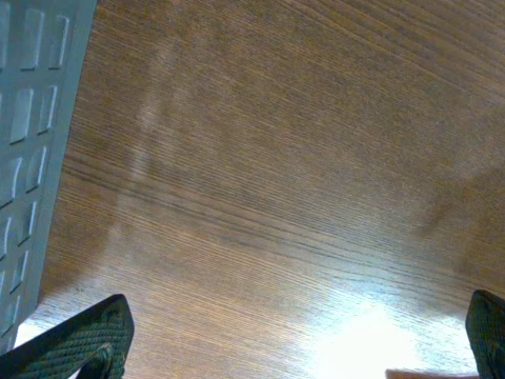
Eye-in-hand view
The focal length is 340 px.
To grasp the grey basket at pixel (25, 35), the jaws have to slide left.
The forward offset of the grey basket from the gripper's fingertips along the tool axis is 9.1 centimetres.
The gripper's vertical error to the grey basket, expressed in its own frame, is 6.8 centimetres up.
